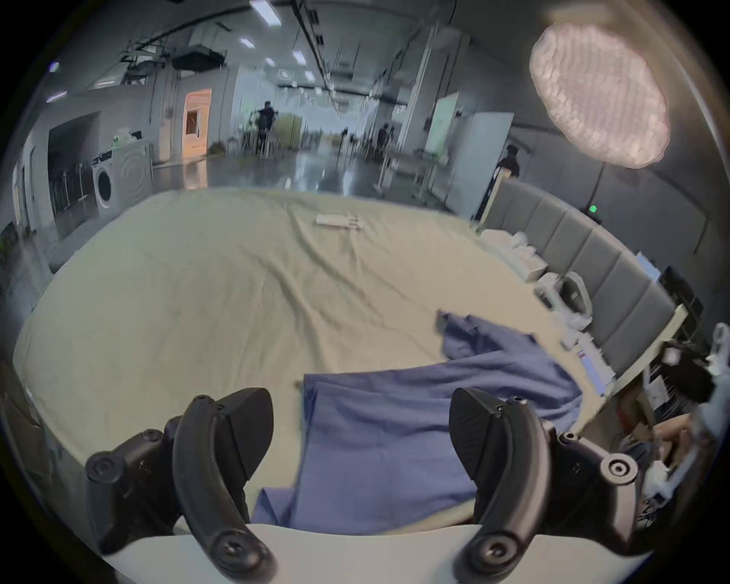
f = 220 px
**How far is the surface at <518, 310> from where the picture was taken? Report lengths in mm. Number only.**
535

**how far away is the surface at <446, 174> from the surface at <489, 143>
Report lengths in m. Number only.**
1.275

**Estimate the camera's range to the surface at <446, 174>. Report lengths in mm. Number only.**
3429

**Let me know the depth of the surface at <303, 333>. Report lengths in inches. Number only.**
12.9

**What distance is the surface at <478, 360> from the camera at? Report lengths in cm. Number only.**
34.5

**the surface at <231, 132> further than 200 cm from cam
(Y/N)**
Y

